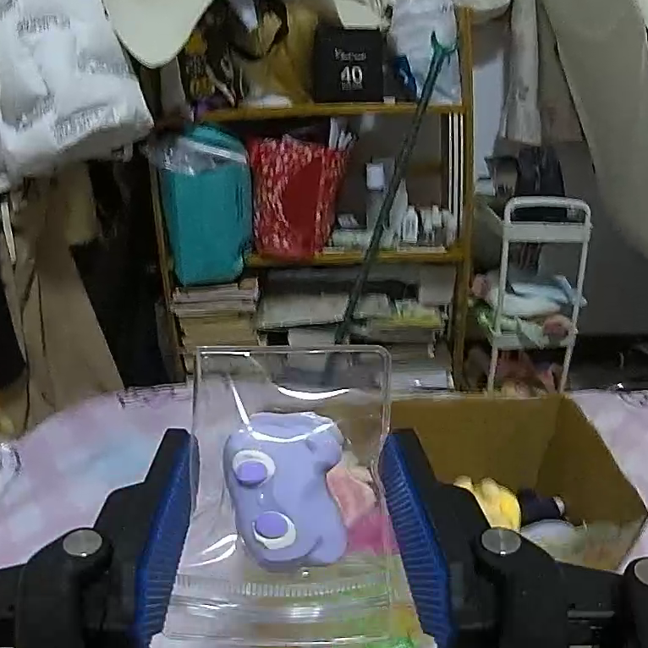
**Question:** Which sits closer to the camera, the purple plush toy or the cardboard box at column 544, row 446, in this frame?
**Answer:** the purple plush toy

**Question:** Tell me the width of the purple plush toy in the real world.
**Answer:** 2.2 cm

